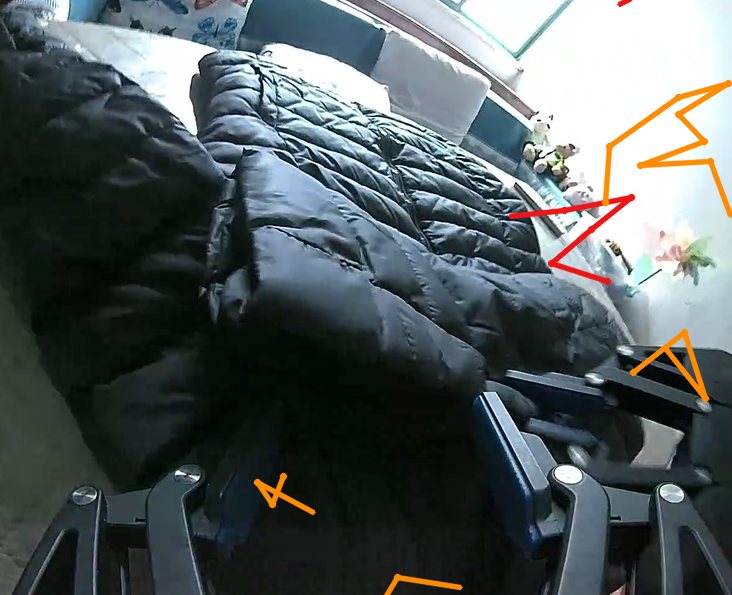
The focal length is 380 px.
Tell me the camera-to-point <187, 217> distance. 6.5 inches.
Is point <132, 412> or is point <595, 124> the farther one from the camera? Point <595, 124>.
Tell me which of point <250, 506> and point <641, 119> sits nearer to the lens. Point <250, 506>.
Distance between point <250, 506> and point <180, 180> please 5.8 inches.
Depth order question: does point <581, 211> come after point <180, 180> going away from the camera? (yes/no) Yes.
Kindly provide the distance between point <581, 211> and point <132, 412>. 89.4 inches.
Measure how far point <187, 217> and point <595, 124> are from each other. 102.8 inches.
